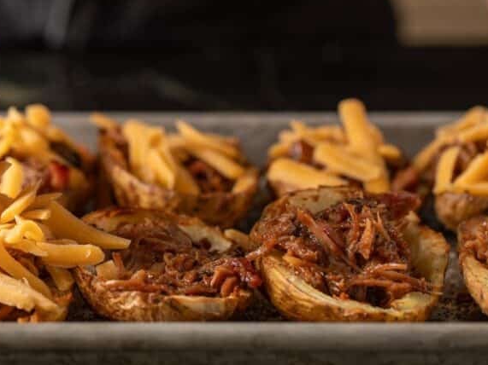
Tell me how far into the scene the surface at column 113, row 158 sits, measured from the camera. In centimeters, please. About 72.7 centimeters.
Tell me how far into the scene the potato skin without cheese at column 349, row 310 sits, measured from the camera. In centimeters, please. About 60.2 centimeters.
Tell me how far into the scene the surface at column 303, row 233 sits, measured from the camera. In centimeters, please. About 64.6 centimeters.
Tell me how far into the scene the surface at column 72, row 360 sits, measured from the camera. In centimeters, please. About 57.5 centimeters.
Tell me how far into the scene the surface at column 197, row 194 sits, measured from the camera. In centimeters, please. About 70.4 centimeters.
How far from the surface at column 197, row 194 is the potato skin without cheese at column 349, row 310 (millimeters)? About 117 millimeters.
